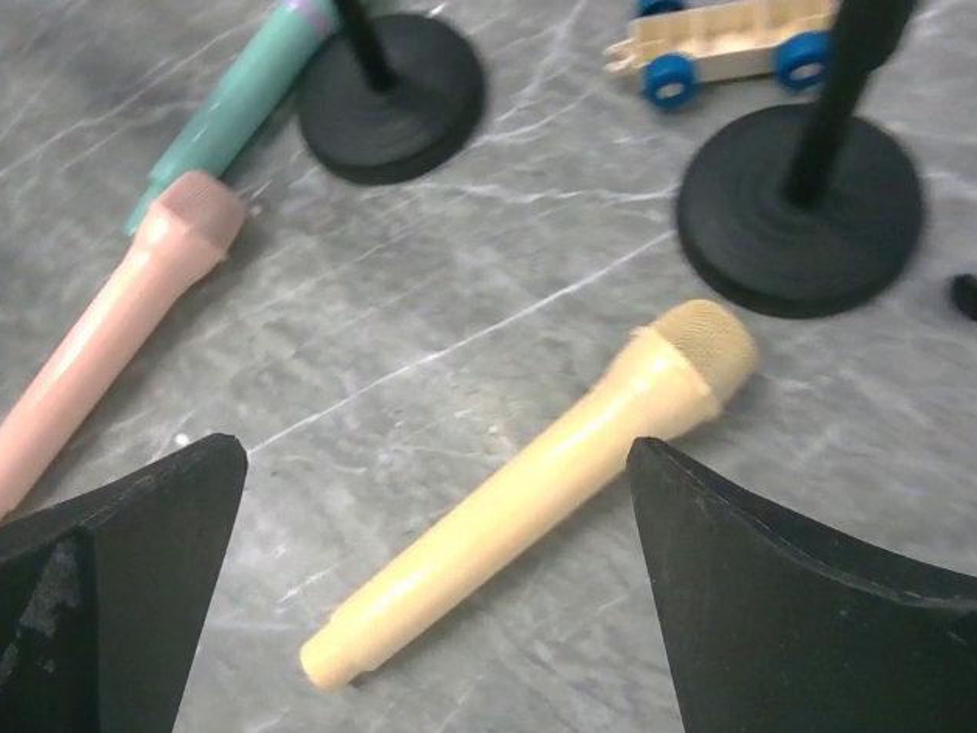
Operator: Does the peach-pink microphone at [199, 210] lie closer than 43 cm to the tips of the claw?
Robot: Yes
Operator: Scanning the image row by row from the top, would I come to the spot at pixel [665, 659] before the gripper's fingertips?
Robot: No
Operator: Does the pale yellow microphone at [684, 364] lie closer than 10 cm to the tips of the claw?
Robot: No
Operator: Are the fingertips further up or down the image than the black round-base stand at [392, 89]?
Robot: Down
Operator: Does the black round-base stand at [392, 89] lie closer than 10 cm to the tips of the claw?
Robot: No
